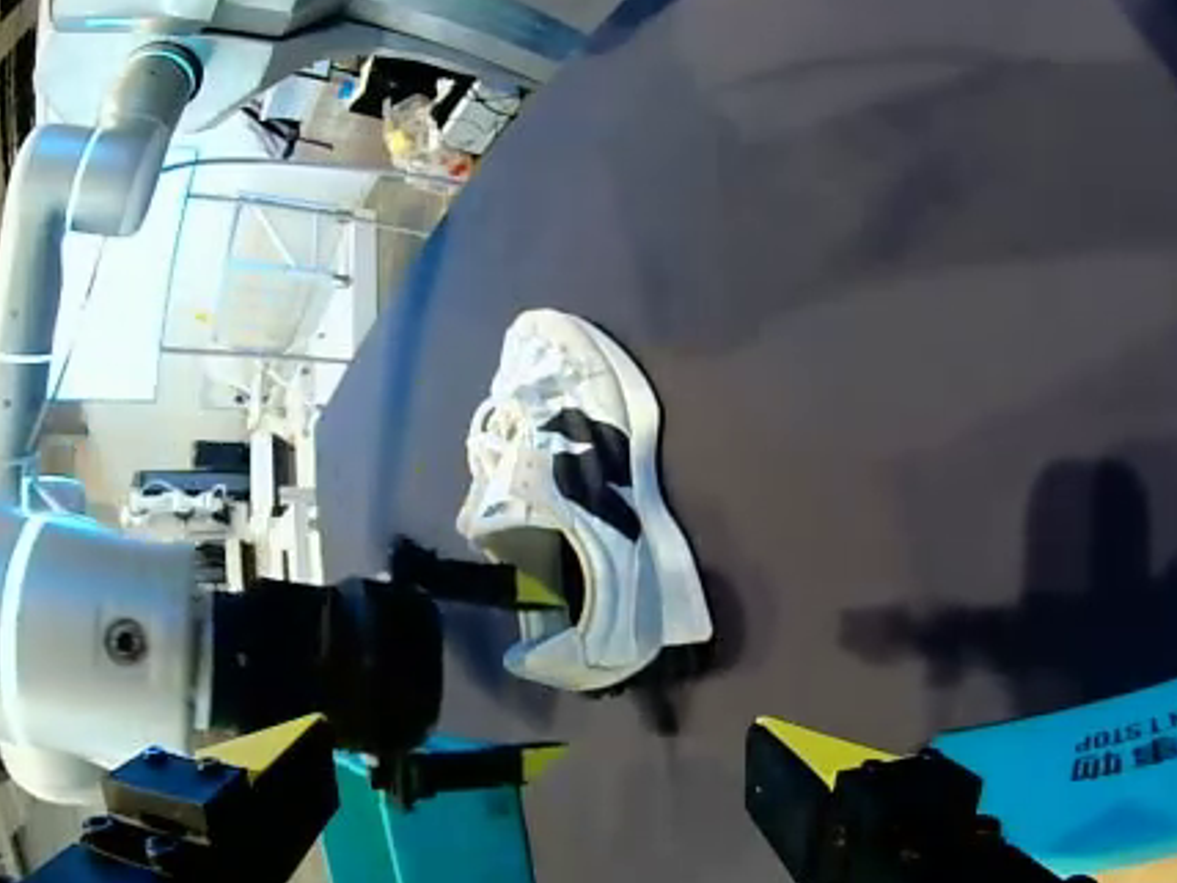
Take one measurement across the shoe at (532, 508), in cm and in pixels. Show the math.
True size ≈ 13.2 cm
Endpoints: (457, 526), (658, 478)
Apparent size = √((658 - 457)² + (526 - 478)²) = 207 px
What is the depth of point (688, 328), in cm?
36.8
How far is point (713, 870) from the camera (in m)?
0.332
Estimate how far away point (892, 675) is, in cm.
25.1
